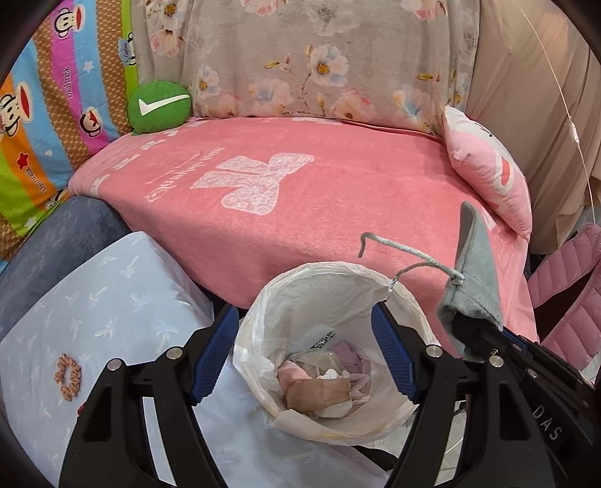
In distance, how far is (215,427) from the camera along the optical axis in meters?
0.183

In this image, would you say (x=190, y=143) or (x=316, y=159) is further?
(x=190, y=143)

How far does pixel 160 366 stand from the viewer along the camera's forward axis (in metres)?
0.064

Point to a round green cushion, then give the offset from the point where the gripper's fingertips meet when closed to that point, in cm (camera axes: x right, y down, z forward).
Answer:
(160, 107), offset (-70.3, -70.2, 67.2)

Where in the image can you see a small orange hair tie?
(68, 377)

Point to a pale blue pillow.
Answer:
(113, 300)

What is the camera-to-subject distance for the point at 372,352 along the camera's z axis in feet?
1.306

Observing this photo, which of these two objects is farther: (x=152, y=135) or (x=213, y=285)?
(x=152, y=135)

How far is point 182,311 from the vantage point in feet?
0.957

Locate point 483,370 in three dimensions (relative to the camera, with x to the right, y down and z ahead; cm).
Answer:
(7.1, 5.0, 6.1)

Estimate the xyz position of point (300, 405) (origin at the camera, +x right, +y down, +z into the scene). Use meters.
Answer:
(-0.009, 0.273, 0.325)

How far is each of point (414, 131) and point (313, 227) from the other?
66.7 cm

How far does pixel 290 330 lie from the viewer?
0.408 meters

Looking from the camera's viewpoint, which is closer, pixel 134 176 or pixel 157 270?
pixel 157 270

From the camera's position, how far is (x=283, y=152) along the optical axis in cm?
58.1

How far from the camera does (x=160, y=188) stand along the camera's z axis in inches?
17.75

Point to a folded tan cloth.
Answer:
[319,392]

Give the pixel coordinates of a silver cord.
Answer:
(423, 256)

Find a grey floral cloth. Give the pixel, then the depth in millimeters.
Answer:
[319, 60], 637 millimeters

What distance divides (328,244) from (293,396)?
270 mm

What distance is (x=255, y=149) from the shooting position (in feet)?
1.951

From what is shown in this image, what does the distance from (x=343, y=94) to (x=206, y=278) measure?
773 millimetres

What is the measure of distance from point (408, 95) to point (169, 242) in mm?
879
